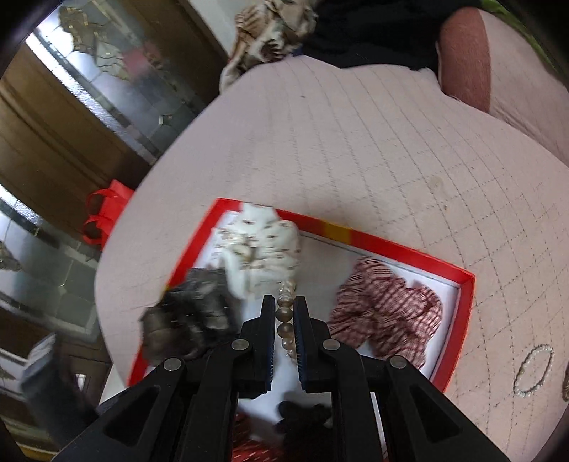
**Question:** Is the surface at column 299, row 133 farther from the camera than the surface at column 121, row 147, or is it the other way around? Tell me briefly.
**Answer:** Probably the surface at column 121, row 147.

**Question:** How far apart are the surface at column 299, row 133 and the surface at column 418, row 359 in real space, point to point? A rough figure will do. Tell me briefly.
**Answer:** Close to 30cm.

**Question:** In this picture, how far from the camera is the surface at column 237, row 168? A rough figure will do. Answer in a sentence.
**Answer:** The depth is 30cm.

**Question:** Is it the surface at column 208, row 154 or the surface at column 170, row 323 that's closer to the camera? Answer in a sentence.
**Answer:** The surface at column 170, row 323 is nearer the lens.

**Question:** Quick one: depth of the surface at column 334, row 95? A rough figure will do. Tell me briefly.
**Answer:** 29cm or so.

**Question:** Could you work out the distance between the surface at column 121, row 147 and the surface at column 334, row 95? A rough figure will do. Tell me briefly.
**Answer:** About 75cm.

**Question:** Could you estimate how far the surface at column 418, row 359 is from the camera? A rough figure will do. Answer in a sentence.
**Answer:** It's roughly 11cm from the lens.

